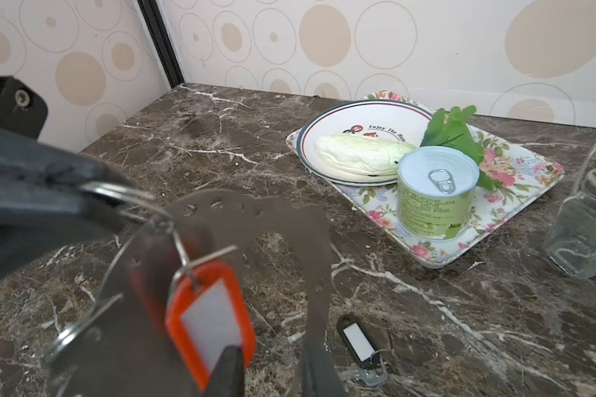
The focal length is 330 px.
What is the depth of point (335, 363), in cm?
28.0
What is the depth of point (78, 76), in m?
0.70
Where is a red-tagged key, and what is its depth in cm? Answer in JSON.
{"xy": [206, 316], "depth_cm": 8.8}
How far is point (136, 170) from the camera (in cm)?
57.4
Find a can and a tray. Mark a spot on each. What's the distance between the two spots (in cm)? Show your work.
Can: at (438, 174), depth ≈ 33.0 cm
Tray: at (524, 174), depth ≈ 38.9 cm
Offset across the image ≈ 13.0 cm
Depth offset = 38.9 - 33.0 = 5.9 cm
Total distance = √(offset across the image² + depth offset²) = √(13.0² + 5.9²) = 14.3 cm
